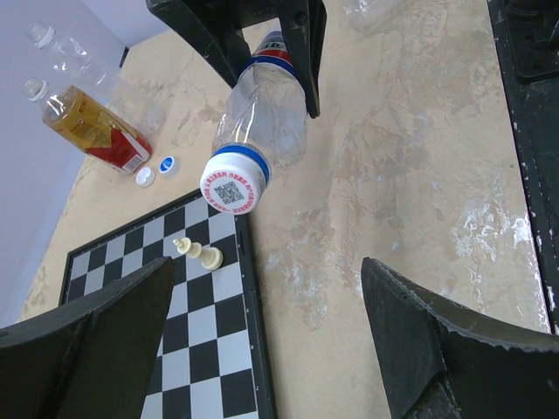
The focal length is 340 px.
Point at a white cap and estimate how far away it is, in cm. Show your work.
Location: (233, 179)
Edge pixels: (205, 169), (260, 197)
Apparent size = sqrt((260 - 205)**2 + (197 - 169)**2) = 62 px
Real size ~ 2.9 cm
Distance from the camera = focal length * real size / apparent size = 340 * 2.9 / 62 = 15.9 cm
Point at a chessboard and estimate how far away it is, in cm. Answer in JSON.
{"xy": [212, 368], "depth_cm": 32.7}
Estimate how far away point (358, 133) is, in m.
0.392
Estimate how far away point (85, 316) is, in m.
0.085
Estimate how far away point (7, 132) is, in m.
0.588
